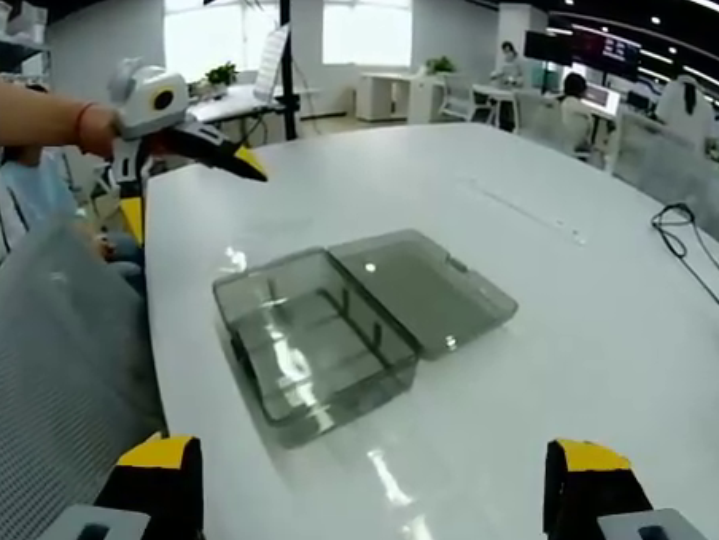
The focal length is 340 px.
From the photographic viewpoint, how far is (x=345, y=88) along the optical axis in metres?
4.679

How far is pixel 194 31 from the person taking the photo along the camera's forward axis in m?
3.290

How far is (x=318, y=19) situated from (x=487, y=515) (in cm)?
543.2

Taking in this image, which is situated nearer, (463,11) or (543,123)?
(543,123)

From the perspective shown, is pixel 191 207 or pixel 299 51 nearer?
pixel 191 207

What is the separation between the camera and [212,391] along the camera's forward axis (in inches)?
9.60

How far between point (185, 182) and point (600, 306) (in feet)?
2.567

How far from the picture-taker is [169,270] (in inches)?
15.10

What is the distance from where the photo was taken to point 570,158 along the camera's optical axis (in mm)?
908

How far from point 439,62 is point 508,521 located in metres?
4.678

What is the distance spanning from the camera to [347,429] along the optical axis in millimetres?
221

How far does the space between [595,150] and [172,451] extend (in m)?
2.537

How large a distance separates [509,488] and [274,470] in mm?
160

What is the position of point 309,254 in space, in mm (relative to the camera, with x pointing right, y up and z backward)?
(-49, 16, -324)

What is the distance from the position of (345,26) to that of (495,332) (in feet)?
17.622

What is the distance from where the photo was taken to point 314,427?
20.5 centimetres

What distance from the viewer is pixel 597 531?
0.045 metres

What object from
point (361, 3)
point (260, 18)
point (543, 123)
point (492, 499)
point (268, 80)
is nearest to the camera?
point (492, 499)

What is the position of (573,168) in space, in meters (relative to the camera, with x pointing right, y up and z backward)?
(0.616, 0.310, -0.808)

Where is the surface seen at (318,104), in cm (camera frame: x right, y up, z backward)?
(-63.4, 252.5, -467.5)

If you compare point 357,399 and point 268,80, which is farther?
point 268,80

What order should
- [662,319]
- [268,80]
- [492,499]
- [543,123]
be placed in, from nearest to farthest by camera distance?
[492,499] → [662,319] → [268,80] → [543,123]

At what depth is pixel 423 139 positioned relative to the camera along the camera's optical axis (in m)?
0.902
